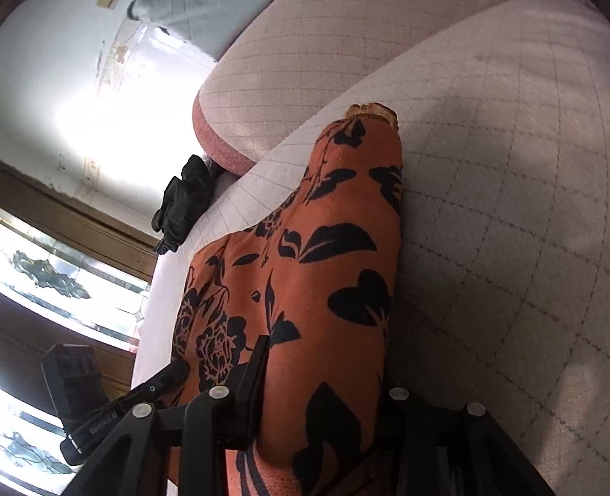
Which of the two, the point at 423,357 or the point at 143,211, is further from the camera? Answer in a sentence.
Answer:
The point at 143,211 sits farther back.
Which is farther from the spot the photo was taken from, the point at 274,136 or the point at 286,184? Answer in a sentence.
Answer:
The point at 274,136 is farther.
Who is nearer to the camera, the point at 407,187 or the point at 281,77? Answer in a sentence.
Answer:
The point at 407,187 is nearer the lens.
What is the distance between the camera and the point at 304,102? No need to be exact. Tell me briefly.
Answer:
Roughly 0.41 m.
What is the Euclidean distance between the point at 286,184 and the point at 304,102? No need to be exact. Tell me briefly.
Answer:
Roughly 0.22 m in a straight line.
